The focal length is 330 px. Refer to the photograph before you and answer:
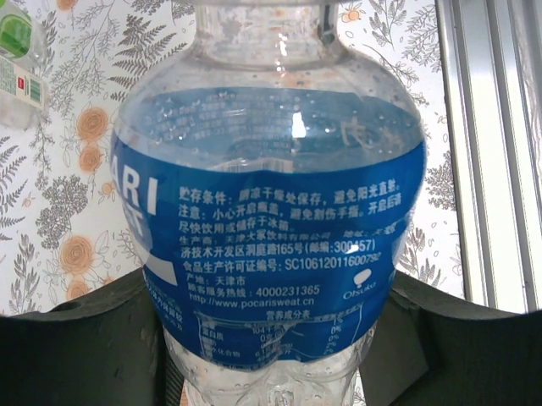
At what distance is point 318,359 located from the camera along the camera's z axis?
2.84 inches

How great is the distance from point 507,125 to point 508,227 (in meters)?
0.090

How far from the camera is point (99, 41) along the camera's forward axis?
39.1 cm

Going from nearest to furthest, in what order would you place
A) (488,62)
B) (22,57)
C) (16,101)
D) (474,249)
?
1. (474,249)
2. (488,62)
3. (16,101)
4. (22,57)

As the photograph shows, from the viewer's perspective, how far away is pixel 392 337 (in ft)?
0.283

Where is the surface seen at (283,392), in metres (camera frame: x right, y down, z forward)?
(0.004, 0.045, 0.078)

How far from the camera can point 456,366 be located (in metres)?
0.060

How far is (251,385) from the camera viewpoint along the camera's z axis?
0.075 m

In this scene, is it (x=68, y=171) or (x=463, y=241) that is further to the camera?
(x=68, y=171)

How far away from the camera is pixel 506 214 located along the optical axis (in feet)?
0.923

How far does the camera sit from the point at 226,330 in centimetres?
6.2

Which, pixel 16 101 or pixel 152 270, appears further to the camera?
pixel 16 101

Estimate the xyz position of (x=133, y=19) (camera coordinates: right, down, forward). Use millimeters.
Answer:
(-158, -217, 386)

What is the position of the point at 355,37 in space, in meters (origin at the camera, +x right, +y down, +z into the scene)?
(0.088, -0.167, 0.330)

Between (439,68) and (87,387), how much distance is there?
356 millimetres

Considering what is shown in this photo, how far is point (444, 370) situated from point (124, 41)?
1.441 feet

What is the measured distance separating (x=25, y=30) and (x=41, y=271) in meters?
0.274

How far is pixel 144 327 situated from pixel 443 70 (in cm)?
33.8

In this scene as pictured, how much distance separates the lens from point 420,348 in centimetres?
7.2

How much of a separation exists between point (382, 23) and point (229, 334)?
14.02 inches

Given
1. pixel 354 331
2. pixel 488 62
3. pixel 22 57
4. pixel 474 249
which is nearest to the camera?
pixel 354 331

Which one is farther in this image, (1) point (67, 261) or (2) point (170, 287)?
(1) point (67, 261)

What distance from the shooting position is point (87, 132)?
0.375m
